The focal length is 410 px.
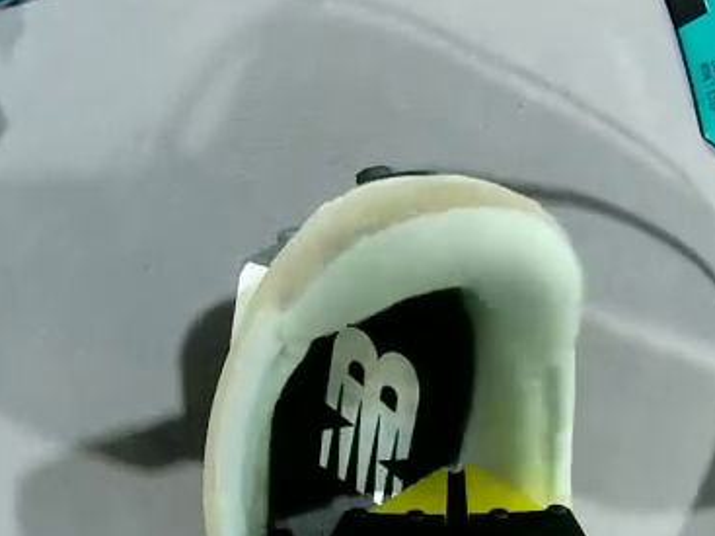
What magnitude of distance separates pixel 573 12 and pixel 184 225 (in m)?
0.272

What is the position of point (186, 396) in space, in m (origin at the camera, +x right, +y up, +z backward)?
(-0.070, -0.047, -0.148)

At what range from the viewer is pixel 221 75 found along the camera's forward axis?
0.171 metres

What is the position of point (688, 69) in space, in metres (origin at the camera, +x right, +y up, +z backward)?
(0.264, 0.187, -0.240)

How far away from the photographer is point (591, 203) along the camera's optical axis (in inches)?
7.66

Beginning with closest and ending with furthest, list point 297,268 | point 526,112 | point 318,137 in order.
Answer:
point 297,268 → point 318,137 → point 526,112

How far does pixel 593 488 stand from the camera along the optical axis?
0.558 feet

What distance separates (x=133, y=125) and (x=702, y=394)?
361 millimetres

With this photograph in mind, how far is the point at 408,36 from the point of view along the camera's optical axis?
0.191 meters

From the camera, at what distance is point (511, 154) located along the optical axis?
0.622 feet

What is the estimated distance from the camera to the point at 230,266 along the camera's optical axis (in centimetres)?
15.9

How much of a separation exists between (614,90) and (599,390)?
19.2cm

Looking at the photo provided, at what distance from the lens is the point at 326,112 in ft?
0.577

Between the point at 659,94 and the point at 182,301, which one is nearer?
the point at 182,301

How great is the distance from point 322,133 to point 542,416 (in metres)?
0.141

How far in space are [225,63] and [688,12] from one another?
0.378 meters

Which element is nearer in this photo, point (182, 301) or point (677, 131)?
point (182, 301)

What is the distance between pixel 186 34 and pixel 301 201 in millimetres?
112

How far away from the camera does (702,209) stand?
217mm

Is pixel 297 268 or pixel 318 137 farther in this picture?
pixel 318 137

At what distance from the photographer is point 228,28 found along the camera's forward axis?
0.175m

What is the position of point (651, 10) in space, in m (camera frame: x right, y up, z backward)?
(0.236, 0.245, -0.246)

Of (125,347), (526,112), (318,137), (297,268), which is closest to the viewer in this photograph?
(297,268)
